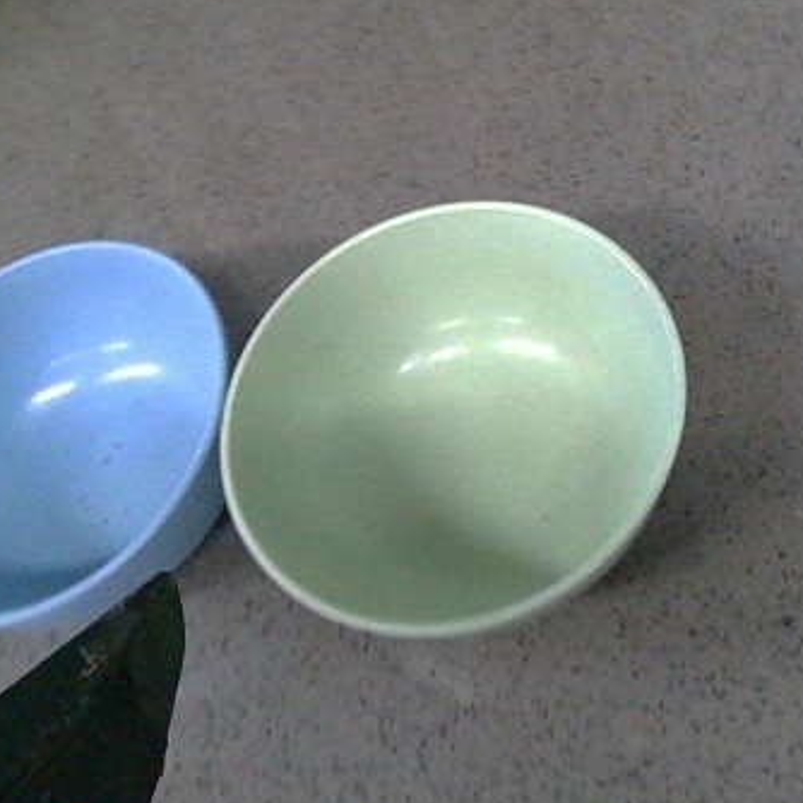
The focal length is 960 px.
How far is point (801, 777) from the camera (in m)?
0.248
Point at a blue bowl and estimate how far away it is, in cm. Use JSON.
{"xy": [32, 457], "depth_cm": 33.8}
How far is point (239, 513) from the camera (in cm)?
25.7
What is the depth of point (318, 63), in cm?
42.9
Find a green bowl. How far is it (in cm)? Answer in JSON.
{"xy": [455, 414], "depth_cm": 32.0}
